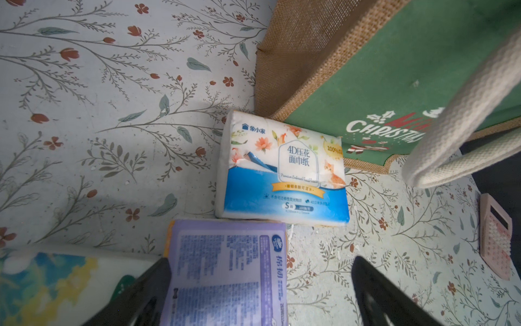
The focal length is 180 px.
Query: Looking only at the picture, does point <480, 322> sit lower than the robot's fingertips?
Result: Yes.
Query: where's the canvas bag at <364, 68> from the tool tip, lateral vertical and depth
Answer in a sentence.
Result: For the tool tip to get to the canvas bag at <364, 68>, move it 7.0 cm to the right, 8.5 cm up and 7.4 cm forward.
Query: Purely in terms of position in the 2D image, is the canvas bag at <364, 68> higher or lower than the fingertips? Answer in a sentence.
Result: In the 2D image, the canvas bag at <364, 68> appears higher than the fingertips.
